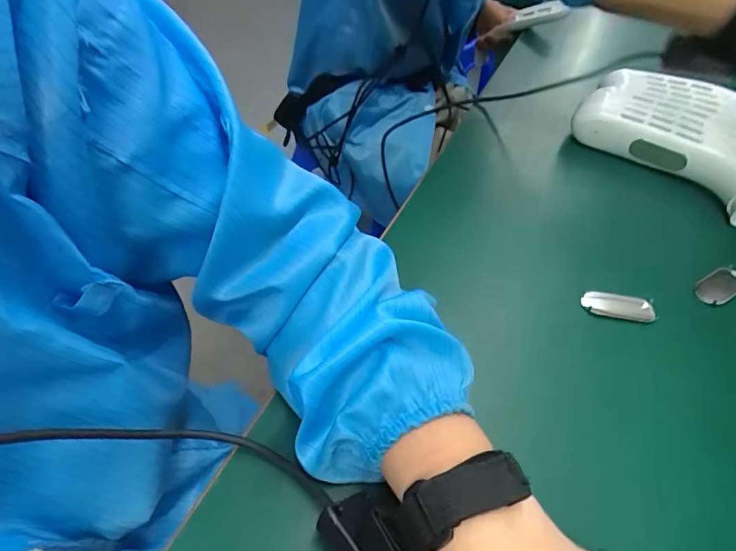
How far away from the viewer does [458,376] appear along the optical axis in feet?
0.789

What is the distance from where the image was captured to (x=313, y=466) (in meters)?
0.239

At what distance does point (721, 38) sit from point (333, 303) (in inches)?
16.91

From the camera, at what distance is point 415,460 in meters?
0.208

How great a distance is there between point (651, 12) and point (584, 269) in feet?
0.866

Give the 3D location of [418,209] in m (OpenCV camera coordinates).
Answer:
(0.060, -0.078, 0.526)

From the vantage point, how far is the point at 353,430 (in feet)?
0.732

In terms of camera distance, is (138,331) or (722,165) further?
(722,165)

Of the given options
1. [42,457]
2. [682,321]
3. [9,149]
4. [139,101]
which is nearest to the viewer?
[9,149]

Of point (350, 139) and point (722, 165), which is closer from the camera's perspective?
point (722, 165)

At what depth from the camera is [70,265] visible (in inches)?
7.94

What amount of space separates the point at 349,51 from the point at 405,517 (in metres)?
0.789

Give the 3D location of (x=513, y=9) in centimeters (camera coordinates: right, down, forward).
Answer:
(25.3, -46.1, 75.8)

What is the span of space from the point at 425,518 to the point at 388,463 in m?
0.030

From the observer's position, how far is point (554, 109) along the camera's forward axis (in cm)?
52.5

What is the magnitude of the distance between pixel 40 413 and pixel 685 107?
64.2 centimetres

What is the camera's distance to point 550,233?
0.506 m

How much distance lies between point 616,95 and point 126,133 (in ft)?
1.712

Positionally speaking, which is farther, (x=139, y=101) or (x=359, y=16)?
(x=359, y=16)

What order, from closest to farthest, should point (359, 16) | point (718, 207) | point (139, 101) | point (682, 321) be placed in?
point (139, 101), point (718, 207), point (682, 321), point (359, 16)

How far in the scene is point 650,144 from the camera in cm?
46.8

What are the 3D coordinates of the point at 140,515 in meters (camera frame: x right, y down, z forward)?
(-0.137, 0.145, 0.274)

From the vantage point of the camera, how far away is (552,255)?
0.518 meters
